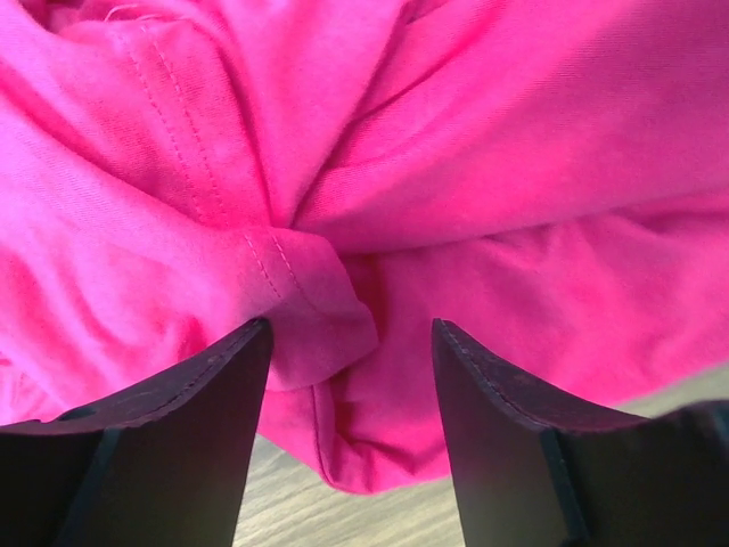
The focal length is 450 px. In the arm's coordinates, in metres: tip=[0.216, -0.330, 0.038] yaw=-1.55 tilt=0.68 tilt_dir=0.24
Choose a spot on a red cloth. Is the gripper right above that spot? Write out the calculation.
Red cloth: at (353, 171)
Where the gripper would land: (350, 328)
Gap right in the picture ~ 0.002 m
Gap up in the picture ~ 0.052 m
Picture right, in the arm's axes = (cos(yaw), sin(yaw)) = (cos(-1.55), sin(-1.55)) = (0.021, -1.000)
Picture up, in the arm's axes = (-sin(yaw), cos(yaw)) = (1.000, 0.021)
Move = gap right * picture right + gap up * picture up = 0.002 * (0.021, -1.000) + 0.052 * (1.000, 0.021) = (0.052, -0.001) m
New position = tip + move = (0.216, -0.330) + (0.052, -0.001) = (0.268, -0.331) m
Distance to move = sqrt(0.052**2 + (-0.001)**2) = 0.052 m
Lined up (within 0.02 m)? 0.052 >= 0.02, so no
